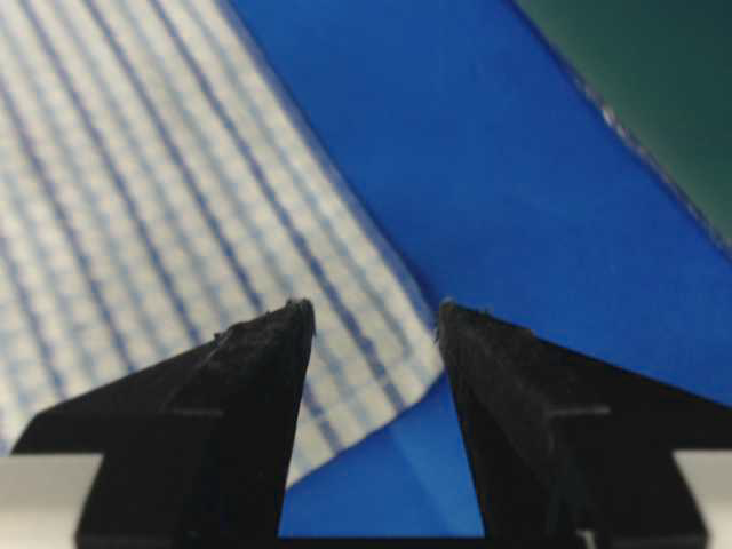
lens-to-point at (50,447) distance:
3.1 in.
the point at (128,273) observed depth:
11.6 in.
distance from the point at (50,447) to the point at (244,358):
1.3 in.
